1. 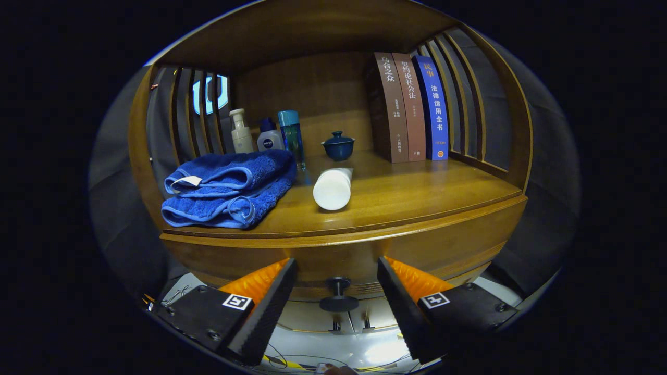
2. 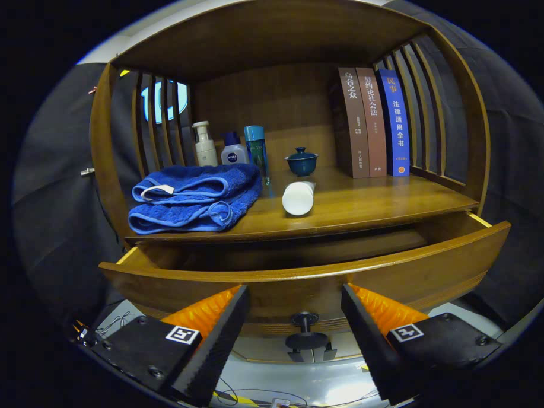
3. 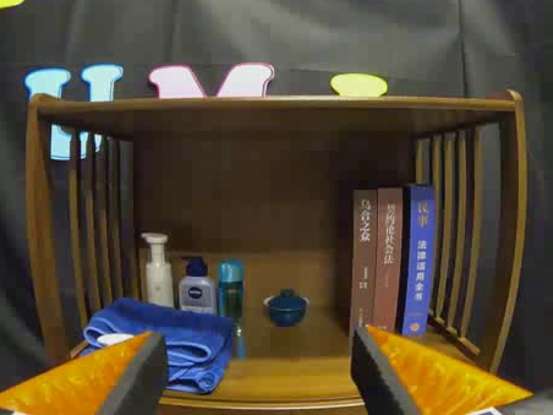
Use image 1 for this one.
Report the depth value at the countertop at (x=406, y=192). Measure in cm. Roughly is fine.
19

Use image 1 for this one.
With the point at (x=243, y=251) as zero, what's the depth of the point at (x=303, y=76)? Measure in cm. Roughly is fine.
22

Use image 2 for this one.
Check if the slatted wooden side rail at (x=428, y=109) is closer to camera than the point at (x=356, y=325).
nope

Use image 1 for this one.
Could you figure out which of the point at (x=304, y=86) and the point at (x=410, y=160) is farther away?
point at (x=304, y=86)

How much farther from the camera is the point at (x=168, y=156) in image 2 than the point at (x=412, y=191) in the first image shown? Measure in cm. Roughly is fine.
19

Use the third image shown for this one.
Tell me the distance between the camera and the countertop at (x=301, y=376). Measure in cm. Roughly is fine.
48

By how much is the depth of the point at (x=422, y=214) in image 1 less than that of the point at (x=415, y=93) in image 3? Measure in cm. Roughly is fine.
106

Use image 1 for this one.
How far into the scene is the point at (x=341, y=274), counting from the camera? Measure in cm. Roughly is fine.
14

